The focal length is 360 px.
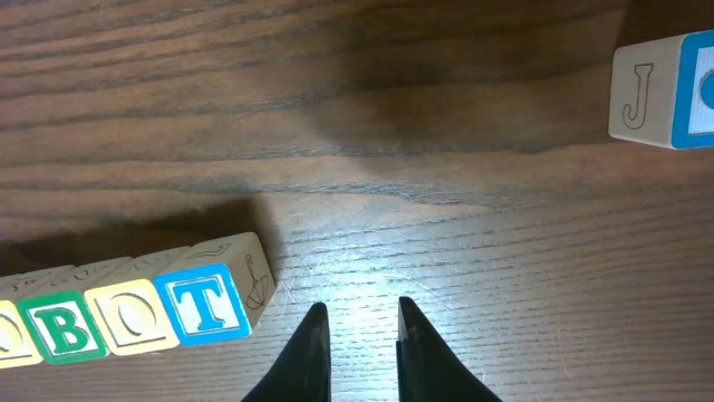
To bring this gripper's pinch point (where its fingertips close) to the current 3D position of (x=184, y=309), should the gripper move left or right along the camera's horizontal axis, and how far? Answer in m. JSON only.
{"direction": "left", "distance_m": 0.061}

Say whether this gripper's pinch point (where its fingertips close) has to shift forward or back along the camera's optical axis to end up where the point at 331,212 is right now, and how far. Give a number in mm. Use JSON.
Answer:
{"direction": "forward", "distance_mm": 53}

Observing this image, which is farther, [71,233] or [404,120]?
[71,233]

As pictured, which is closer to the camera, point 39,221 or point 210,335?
point 210,335

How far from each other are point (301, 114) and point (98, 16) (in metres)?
0.09

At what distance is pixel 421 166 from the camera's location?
13.9 centimetres

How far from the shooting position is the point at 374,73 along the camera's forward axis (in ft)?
0.43

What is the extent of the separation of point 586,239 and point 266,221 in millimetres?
128

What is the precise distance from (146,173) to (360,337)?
11.6cm

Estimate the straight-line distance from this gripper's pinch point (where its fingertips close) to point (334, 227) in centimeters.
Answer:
6.0

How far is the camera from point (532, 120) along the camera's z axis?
13.0cm

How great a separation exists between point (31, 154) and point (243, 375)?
0.14 meters

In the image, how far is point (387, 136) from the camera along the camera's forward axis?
13.7cm

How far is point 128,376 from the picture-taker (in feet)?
0.60

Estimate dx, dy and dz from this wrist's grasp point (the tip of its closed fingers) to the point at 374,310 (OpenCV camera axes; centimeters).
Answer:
(0.9, 1.4, 6.3)

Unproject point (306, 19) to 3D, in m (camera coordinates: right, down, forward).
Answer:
(-0.017, -0.064, 0.129)

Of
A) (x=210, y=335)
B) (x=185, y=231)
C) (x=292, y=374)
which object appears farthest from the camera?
(x=185, y=231)

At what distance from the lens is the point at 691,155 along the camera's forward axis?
128 mm

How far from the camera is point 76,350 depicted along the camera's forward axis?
0.14m

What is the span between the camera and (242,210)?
0.15 meters

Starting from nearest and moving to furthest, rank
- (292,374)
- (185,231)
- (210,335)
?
(292,374) → (210,335) → (185,231)

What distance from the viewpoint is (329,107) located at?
0.14 meters

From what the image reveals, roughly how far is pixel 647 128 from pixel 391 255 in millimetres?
95

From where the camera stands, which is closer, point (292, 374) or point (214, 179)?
point (292, 374)

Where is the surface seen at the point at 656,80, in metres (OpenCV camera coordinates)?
(0.086, -0.034, 0.102)

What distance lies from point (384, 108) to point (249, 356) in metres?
0.13

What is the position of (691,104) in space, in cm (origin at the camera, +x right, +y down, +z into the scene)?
(9.0, -2.5, 9.6)
